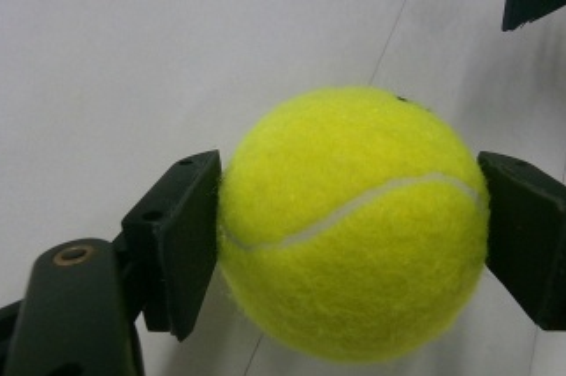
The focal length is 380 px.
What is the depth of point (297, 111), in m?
0.071
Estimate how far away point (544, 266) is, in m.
0.075
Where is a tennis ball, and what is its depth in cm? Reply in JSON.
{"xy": [352, 216], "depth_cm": 6.0}
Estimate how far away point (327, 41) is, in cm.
15.5
